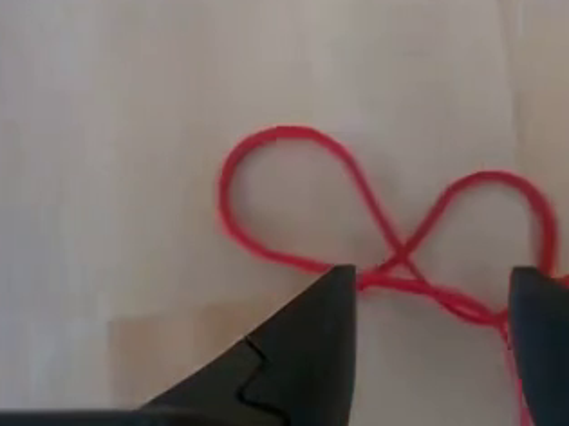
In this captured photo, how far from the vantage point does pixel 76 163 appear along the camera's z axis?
119mm

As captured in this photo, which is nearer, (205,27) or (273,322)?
(273,322)

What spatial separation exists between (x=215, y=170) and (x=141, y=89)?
21 mm

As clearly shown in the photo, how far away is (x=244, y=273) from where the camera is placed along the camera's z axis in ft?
0.39

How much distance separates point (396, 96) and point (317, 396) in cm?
6.9

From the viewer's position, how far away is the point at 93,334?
11.9 cm

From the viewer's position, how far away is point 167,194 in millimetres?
119

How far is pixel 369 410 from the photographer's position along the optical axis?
0.12 m

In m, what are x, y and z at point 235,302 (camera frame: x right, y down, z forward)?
(-0.009, 0.017, 0.118)

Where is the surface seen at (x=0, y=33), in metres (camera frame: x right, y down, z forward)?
(-0.053, -0.035, 0.120)

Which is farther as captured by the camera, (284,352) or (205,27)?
(205,27)

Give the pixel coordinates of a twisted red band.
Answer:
(396, 248)

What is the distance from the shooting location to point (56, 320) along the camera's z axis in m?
0.12

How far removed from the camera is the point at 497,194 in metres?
0.12

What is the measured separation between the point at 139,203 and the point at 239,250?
0.02 meters

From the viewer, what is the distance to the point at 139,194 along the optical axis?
11.9 cm

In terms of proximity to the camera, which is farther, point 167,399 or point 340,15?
point 340,15
